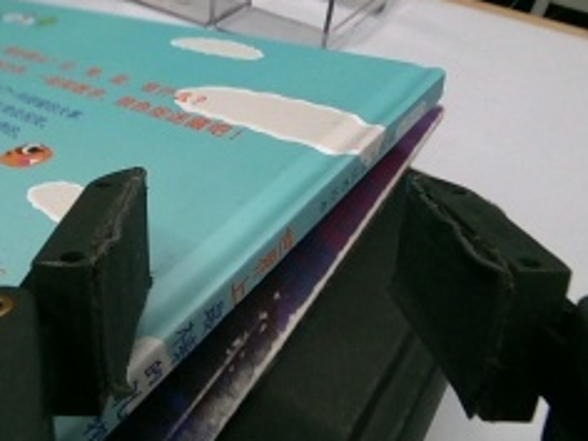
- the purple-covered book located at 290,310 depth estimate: 137 mm
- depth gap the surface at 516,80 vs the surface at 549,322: 272 mm
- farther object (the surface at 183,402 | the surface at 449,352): the surface at 183,402
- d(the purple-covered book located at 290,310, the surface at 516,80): 273 mm
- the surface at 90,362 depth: 70 mm
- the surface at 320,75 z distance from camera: 200 mm
